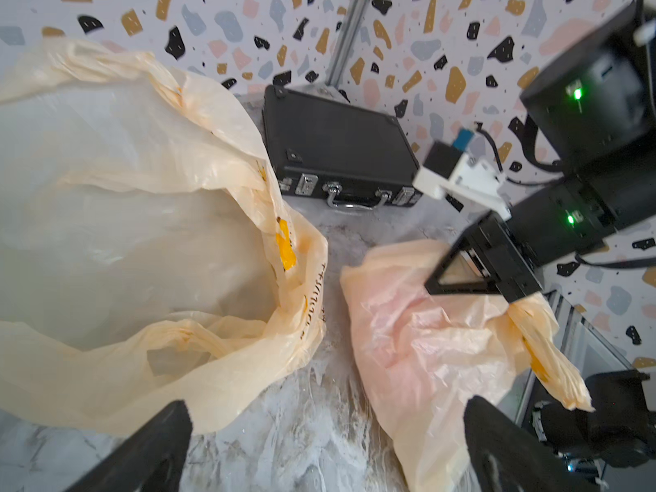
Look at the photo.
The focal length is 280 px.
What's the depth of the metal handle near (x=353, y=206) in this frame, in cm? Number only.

50.8

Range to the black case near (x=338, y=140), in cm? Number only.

50.0

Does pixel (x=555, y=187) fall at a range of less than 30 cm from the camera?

yes

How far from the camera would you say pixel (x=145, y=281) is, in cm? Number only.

32.3

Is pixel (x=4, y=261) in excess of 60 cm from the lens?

no

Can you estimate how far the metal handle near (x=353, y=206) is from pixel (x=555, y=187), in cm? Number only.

31.7

